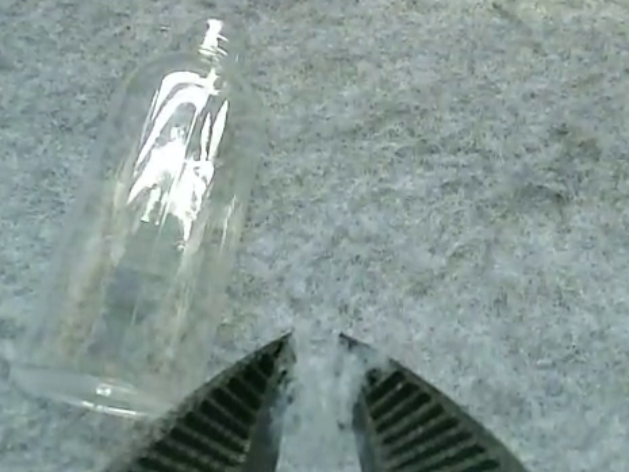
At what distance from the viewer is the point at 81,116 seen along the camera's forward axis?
19.7 cm

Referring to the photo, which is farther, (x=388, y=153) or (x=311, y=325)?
(x=388, y=153)

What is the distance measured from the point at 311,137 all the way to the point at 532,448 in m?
0.112

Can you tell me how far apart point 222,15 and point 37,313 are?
11.7 cm

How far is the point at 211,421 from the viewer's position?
0.102m

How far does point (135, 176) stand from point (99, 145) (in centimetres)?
1.6

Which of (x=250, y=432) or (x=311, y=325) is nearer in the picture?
(x=250, y=432)

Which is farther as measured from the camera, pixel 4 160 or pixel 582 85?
pixel 582 85

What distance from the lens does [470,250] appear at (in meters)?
0.182

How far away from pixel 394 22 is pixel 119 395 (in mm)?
153

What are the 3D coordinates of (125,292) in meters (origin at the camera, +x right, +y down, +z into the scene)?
(-0.053, 0.016, 0.173)

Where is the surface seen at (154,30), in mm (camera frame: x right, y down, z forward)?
(-54, -70, 213)

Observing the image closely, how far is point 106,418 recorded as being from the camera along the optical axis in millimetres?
158

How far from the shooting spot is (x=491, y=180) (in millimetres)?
193

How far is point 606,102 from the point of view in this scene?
20.8 cm

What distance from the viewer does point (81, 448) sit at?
0.508 feet

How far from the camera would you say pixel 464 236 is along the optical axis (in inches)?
7.25

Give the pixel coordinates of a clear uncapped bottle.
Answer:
[153,234]
